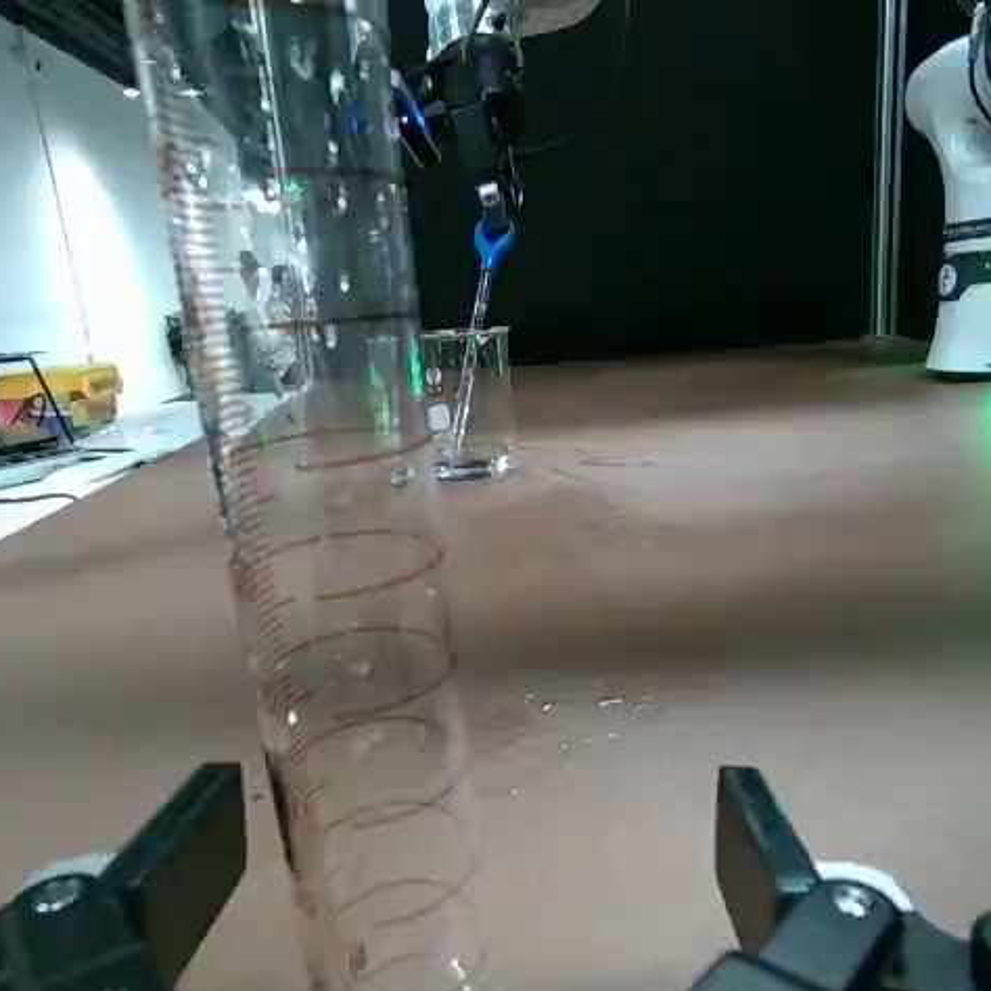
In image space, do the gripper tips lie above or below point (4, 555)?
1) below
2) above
1)
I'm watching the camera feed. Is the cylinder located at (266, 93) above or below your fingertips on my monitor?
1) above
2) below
1)
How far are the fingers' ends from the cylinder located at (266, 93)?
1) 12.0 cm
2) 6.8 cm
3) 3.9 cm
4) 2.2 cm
1)
